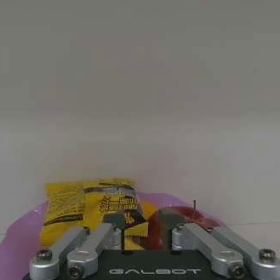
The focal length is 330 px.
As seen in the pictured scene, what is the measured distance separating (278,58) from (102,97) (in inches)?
9.05

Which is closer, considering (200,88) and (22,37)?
(22,37)

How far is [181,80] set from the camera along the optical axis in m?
0.422

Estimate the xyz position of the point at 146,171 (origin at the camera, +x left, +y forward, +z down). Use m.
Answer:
(-0.009, 0.452, 0.043)

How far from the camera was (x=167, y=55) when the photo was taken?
408 mm

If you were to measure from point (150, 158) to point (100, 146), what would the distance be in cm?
6.8

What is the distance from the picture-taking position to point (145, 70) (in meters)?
0.410

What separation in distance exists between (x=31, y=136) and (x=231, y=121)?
262 millimetres

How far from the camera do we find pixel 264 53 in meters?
0.429

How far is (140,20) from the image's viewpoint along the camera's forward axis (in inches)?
15.29

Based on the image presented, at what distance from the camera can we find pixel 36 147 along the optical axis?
0.417m

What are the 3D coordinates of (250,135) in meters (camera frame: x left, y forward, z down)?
(-0.152, 0.465, -0.006)

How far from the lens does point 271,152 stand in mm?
479

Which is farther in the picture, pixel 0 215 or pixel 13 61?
pixel 0 215

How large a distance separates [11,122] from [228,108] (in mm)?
278

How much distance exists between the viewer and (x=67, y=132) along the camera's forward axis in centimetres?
41.9

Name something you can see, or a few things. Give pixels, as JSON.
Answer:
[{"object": "yellow snack packet", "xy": [89, 207]}, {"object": "pink dish", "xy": [25, 248]}]
